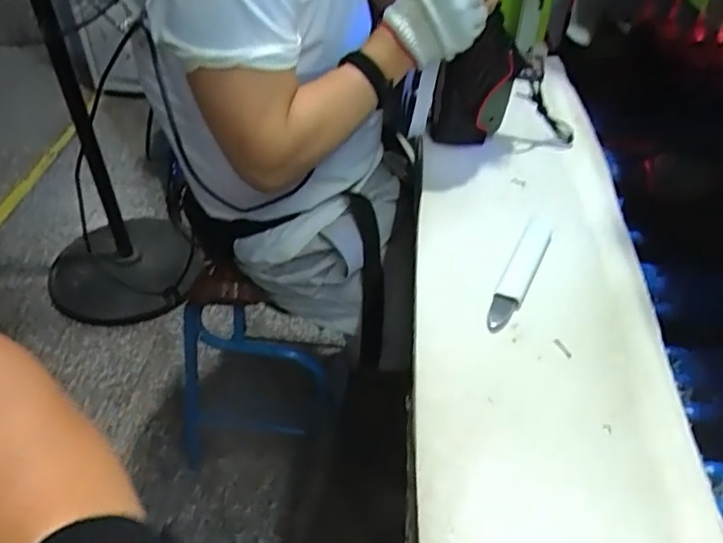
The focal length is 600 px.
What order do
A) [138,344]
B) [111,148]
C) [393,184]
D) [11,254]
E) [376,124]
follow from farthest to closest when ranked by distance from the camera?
1. [111,148]
2. [11,254]
3. [138,344]
4. [393,184]
5. [376,124]

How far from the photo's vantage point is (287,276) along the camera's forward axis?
869mm

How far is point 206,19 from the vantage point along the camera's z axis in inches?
23.10

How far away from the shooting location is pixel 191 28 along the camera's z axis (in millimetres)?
584

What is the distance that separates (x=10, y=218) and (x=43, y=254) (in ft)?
1.076

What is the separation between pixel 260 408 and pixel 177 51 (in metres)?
0.948

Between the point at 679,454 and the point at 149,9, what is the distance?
0.627 m

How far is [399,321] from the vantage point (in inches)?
34.24

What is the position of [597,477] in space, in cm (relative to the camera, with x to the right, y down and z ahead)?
(18.7, 16.3, 46.9)

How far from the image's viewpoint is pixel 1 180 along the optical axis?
1988mm

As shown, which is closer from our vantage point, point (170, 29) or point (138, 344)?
point (170, 29)

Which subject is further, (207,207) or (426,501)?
(207,207)

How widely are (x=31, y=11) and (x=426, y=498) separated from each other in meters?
1.250

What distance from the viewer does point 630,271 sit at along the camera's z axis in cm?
63.3

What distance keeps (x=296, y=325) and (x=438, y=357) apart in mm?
965

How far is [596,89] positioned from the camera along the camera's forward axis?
1.047 metres

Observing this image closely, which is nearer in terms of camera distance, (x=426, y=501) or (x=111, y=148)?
(x=426, y=501)

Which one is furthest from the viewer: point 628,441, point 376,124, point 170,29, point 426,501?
point 376,124

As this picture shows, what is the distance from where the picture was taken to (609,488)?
46.1 cm

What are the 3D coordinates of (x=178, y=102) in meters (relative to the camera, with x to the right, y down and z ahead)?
(-0.222, -0.205, 0.738)

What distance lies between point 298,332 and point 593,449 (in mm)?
1072

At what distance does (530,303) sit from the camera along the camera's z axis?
59.5 centimetres

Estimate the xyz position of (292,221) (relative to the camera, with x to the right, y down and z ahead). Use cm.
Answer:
(-9.3, -6.8, 81.7)
